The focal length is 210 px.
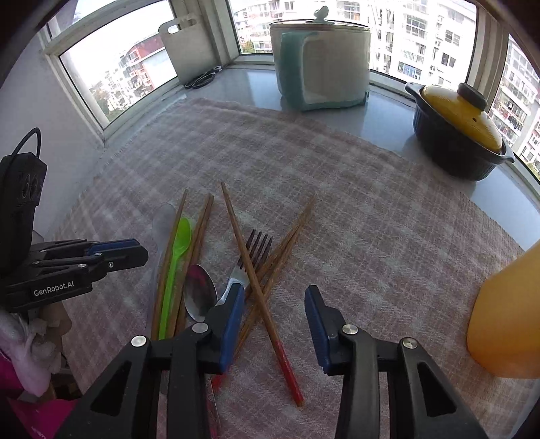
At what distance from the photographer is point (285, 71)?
0.691 ft

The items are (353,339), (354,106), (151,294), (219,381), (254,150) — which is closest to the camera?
(353,339)

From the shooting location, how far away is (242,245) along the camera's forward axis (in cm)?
19.3

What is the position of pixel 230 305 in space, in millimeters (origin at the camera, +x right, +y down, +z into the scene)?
(-20, 33, 94)

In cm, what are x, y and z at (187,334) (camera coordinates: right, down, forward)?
(-3.3, 3.9, 7.1)

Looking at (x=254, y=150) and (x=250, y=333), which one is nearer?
(x=250, y=333)

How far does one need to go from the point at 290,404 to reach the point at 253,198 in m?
0.203

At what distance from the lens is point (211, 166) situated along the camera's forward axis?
0.839 ft

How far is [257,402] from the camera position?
130 millimetres

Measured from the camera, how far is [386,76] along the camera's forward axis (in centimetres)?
30.7

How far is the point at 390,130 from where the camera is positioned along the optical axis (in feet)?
0.828

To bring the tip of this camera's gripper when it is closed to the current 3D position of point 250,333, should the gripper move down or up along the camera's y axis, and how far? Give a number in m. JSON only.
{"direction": "down", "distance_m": 0.045}

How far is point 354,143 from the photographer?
241 mm

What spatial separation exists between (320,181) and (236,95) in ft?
0.996

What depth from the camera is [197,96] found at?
0.403m

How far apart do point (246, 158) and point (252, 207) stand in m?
0.078

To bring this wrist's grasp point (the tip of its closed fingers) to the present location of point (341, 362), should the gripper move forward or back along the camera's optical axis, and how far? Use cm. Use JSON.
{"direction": "back", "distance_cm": 6.7}

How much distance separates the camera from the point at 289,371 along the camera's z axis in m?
0.138

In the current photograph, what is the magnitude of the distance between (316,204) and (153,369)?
0.192 m

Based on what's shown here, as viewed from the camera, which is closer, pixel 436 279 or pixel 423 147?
pixel 436 279

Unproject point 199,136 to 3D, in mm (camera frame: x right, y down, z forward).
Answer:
(-117, -159, 296)

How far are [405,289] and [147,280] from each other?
0.846ft

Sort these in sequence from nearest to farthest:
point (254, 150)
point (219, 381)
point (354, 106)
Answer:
point (219, 381)
point (254, 150)
point (354, 106)

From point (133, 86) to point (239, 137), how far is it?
18.45 inches

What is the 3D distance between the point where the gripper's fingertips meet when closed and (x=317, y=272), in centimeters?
6.0

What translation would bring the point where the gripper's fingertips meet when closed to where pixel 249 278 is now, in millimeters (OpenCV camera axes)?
(-20, 1, 47)

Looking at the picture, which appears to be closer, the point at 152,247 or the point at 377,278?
the point at 377,278
